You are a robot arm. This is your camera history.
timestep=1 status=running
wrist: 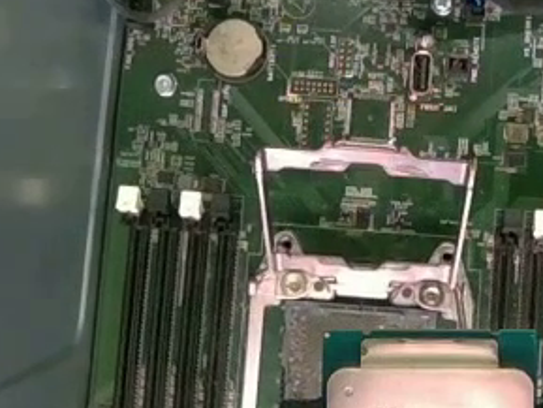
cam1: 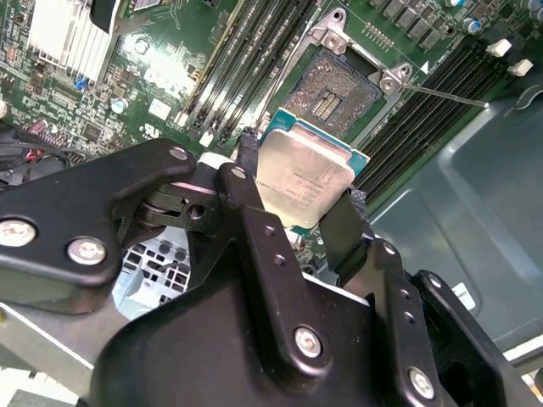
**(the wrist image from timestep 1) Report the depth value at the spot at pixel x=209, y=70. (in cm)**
26.5 centimetres

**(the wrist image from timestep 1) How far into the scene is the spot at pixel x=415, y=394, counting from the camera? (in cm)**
15.4 centimetres

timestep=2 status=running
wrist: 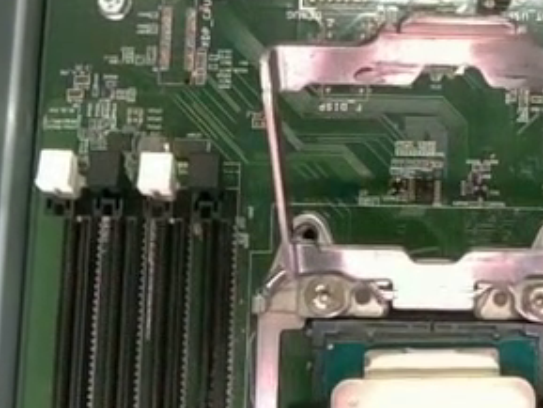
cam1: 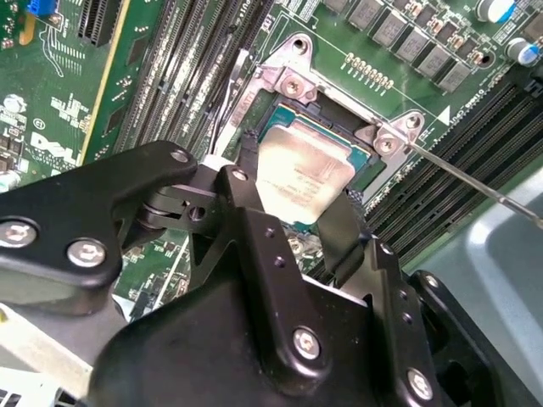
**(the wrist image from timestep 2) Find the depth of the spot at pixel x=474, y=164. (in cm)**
16.3 centimetres

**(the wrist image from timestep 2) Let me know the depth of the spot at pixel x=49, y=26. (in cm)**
17.8 centimetres

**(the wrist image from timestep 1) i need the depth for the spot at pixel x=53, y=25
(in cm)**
22.2 centimetres

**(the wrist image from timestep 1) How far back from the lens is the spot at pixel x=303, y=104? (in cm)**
26.0 centimetres

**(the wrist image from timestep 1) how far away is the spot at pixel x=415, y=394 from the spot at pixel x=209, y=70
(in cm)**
14.9 centimetres

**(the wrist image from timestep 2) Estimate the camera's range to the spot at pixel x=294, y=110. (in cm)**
16.9 centimetres

